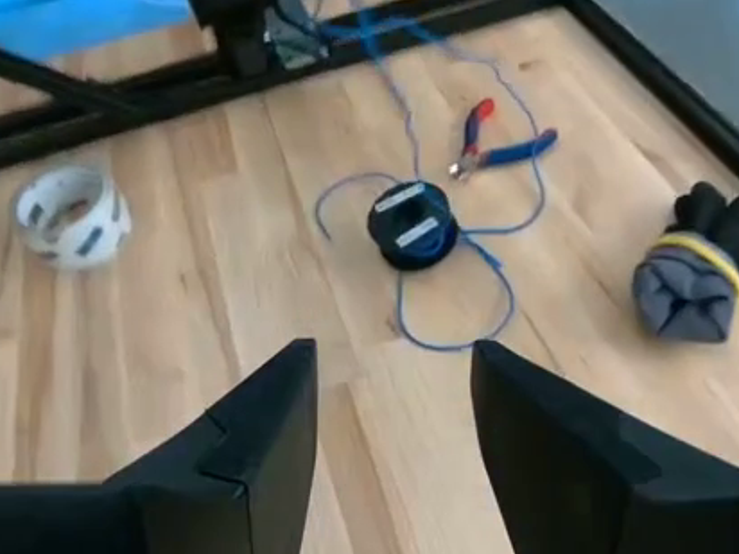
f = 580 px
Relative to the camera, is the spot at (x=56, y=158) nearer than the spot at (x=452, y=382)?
no
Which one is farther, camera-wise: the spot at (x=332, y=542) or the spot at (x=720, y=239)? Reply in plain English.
The spot at (x=720, y=239) is farther.
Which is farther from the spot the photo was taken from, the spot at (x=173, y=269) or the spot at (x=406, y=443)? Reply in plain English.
The spot at (x=173, y=269) is more distant.
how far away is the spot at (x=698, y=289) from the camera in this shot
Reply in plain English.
40.3 cm or so.
